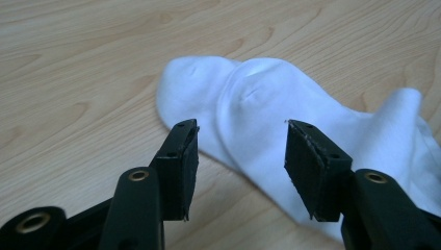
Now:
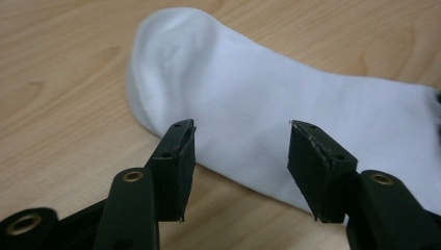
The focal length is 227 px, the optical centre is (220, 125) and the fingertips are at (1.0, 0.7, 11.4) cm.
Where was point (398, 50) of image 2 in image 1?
[393, 91]
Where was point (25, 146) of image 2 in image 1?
[72, 158]
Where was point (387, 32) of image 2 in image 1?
[383, 76]
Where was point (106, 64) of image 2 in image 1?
[142, 90]
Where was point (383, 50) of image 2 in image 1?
[379, 91]
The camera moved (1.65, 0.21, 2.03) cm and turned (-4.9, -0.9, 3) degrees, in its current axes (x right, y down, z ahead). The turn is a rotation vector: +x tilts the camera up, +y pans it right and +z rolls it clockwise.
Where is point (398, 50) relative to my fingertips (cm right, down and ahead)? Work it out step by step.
Same point in image 1: (393, 91)
Lens distortion: small
With the camera's turn undone = (393, 91) rotated by (4.9, 0.9, -3) degrees = (399, 61)
Shift in y = 61 - 50 = 11 px
Pixels from centre = 61 - 125 = -64 px
Depth = (focal length * move down - pixels from centre * move ahead) / shift = (227 * 0.21 - (-64) * 2.03) / 11 = (47.67 - (-129.92)) / 11 = 177.59 / 11 = 16.1 cm
Right of the camera ~ 12.8 cm
Down from the camera ~ -5.4 cm
Offset = (right, down, depth) - fingertips = (12.8, -5.4, 16.1) - (1.0, 0.7, 11.4) = (11.8, -6.1, 4.7) cm
If I closed now, would that point be between the fingertips? no
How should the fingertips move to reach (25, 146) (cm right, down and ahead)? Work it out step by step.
Same point in image 1: (72, 158)
Lens distortion: small
With the camera's turn undone = (72, 158) rotated by (4.9, 0.9, -3) degrees = (80, 146)
Shift in x = 80 - 25 = 55 px
Pixels from centre = 80 - 220 = -140 px
Depth = (focal length * move right - pixels from centre * move ahead) / shift = (227 * 1.65 - (-140) * 2.03) / 55 = (374.55 - (-284.2)) / 55 = 658.75 / 55 = 12.0 cm
Right of the camera ~ -10.5 cm
Down from the camera ~ 1.1 cm
Offset = (right, down, depth) - fingertips = (-10.5, 1.1, 12.0) - (1.0, 0.7, 11.4) = (-11.5, 0.4, 0.6) cm
If I closed now, would that point be between the fingertips? no
